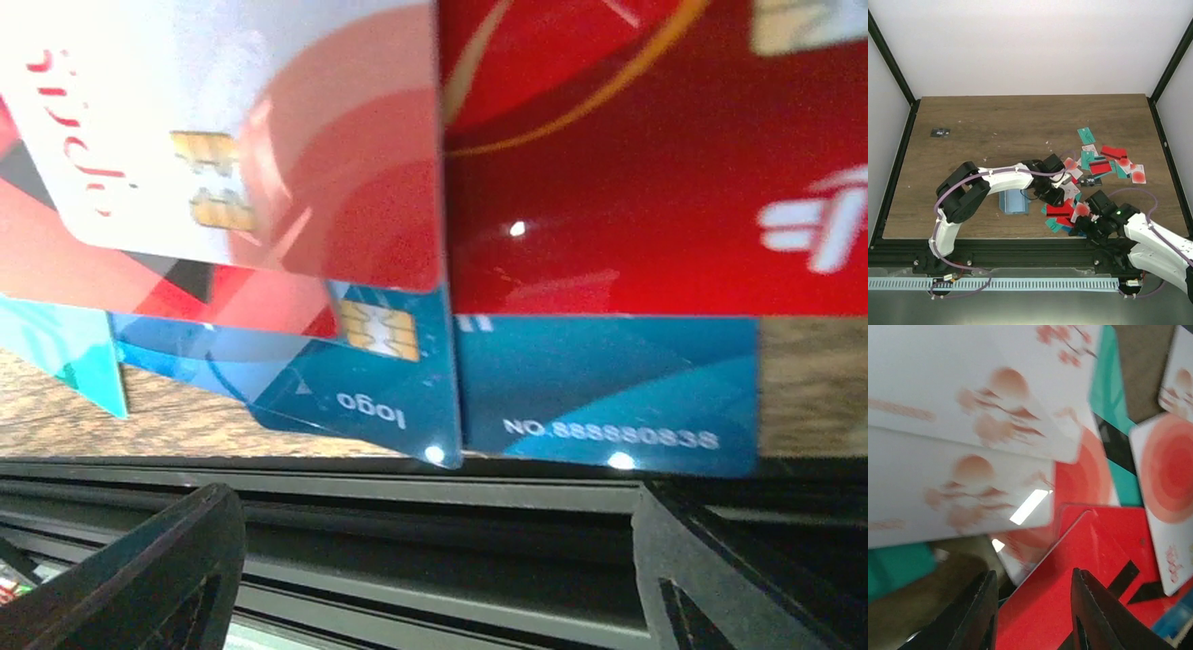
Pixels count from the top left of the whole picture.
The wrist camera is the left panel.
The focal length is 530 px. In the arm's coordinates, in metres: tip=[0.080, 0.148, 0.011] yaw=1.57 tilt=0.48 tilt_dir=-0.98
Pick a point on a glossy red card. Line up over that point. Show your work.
Glossy red card: pixel (611, 163)
Going straight down, the gripper lands at: (466, 458)
Error right in the image ≈ 0.016 m
Error up in the image ≈ 0.068 m
Image right, in the arm's axes = (cos(yaw), sin(yaw)) = (cos(1.57), sin(1.57)) = (0.001, 1.000)
Image up, in the arm's axes = (-sin(yaw), cos(yaw)) = (-1.000, 0.001)
Move = error right * image right + error up * image up = 0.016 * (0.001, 1.000) + 0.068 * (-1.000, 0.001) = (-0.068, 0.016) m
Target = tip + move = (0.080, 0.148) + (-0.068, 0.016) = (0.012, 0.164) m
Length of the move = sqrt((-0.068)^2 + 0.016^2) = 0.070 m
Lined up before moving (within 0.02 m)? 0.070 >= 0.02, so no
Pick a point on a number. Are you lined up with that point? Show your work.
Number: pixel (612, 434)
Going straight down, the gripper lands at: (466, 458)
Error right in the image ≈ 0.023 m
Error up in the image ≈ 0.032 m
Image right, in the arm's axes = (cos(yaw), sin(yaw)) = (cos(1.57), sin(1.57)) = (0.001, 1.000)
Image up, in the arm's axes = (-sin(yaw), cos(yaw)) = (-1.000, 0.001)
Move = error right * image right + error up * image up = 0.023 * (0.001, 1.000) + 0.032 * (-1.000, 0.001) = (-0.032, 0.023) m
Target = tip + move = (0.080, 0.148) + (-0.032, 0.023) = (0.048, 0.171) m
Length of the move = sqrt((-0.032)^2 + 0.023^2) = 0.039 m
Lined up (within 0.02 m)? 0.039 >= 0.02, so no
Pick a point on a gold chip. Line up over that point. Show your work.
Gold chip: pixel (204, 147)
Going straight down, the gripper lands at: (466, 458)
Error right in the image ≈ -0.026 m
Error up in the image ≈ 0.065 m
Image right, in the arm's axes = (cos(yaw), sin(yaw)) = (cos(1.57), sin(1.57)) = (0.001, 1.000)
Image up, in the arm's axes = (-sin(yaw), cos(yaw)) = (-1.000, 0.001)
Move = error right * image right + error up * image up = -0.026 * (0.001, 1.000) + 0.065 * (-1.000, 0.001) = (-0.065, -0.026) m
Target = tip + move = (0.080, 0.148) + (-0.065, -0.026) = (0.015, 0.122) m
Length of the move = sqrt((-0.065)^2 + (-0.026)^2) = 0.070 m
Lined up before moving (within 0.02 m)? 0.070 >= 0.02, so no
